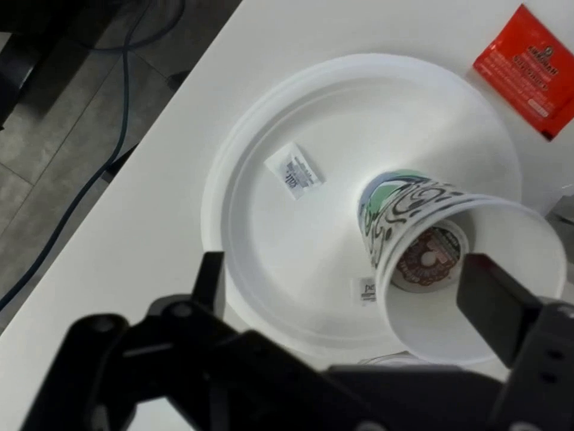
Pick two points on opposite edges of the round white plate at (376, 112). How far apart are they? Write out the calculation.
Physical size ≈ 22.7 cm
Edge pixels: (250, 325), (447, 71)
Size in pixels = √((447 - 250)² + (325 - 71)²) = 321 px
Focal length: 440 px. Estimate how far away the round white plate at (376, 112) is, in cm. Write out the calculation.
Distance = focal length · physical size / size in pixels = 440 · 22.7 / 321 = 31.1 cm
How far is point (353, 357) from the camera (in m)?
0.350
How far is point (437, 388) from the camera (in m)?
0.090
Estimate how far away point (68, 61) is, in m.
1.130
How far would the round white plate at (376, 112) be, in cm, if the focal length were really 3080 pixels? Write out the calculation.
Distance = focal length · physical size / size in pixels = 3080 · 22.7 / 321 = 217.8 cm
